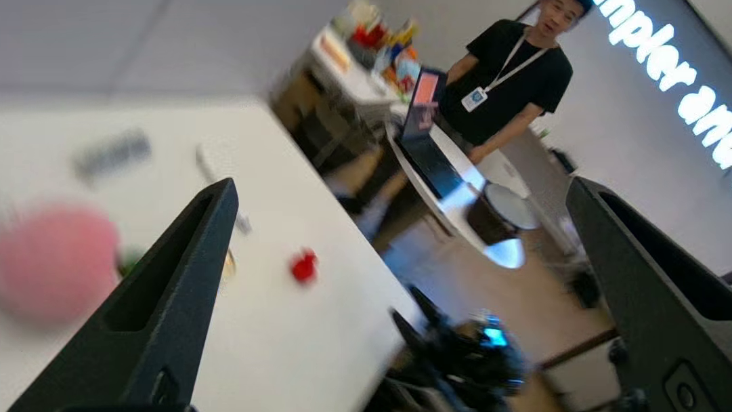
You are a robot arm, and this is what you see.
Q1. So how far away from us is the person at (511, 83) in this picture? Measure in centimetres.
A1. 183 centimetres

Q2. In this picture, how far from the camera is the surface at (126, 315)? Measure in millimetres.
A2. 79 millimetres

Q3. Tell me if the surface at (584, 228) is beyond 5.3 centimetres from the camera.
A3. yes

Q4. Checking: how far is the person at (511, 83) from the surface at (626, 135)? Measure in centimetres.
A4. 244 centimetres

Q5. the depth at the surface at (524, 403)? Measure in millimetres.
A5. 2933 millimetres

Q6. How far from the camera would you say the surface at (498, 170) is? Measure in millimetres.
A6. 2260 millimetres

